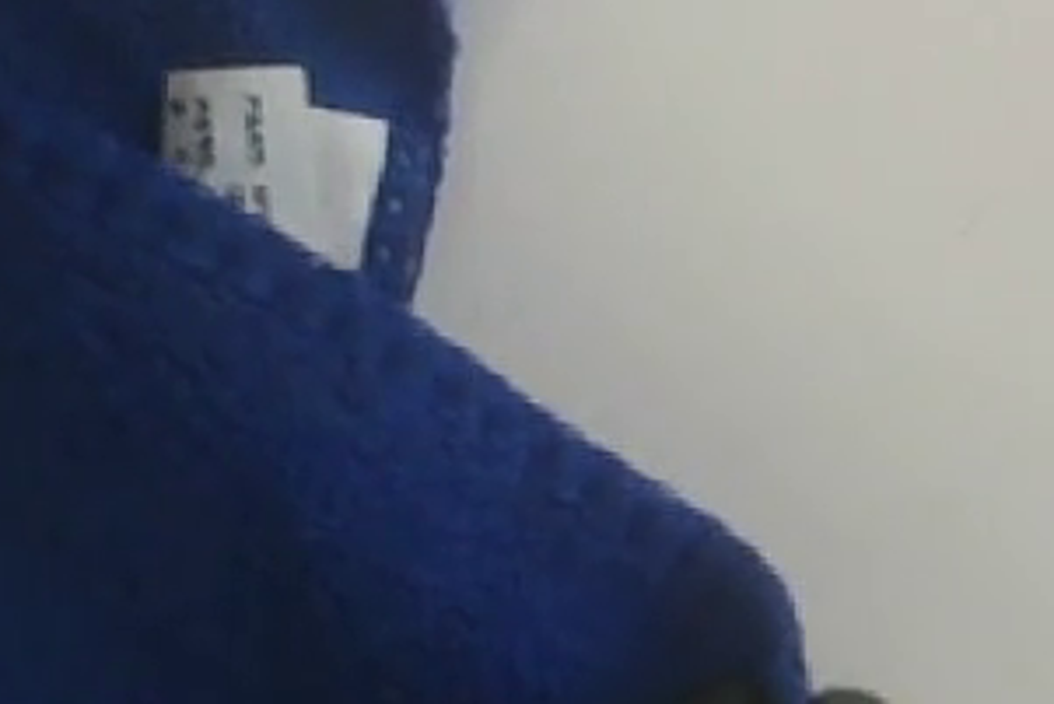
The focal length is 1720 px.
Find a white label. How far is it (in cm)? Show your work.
Position in the image: (281, 155)
Edge pixels: (168, 77), (372, 200)
Size in pixels = sqrt((372 - 168)**2 + (200 - 77)**2) = 238 px
Real size ~ 2.1 cm
Depth = focal length * real size / size in pixels = 1720 * 2.1 / 238 = 15.2 cm
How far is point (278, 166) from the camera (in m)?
0.16
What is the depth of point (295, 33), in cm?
16.7
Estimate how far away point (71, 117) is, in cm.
16.2
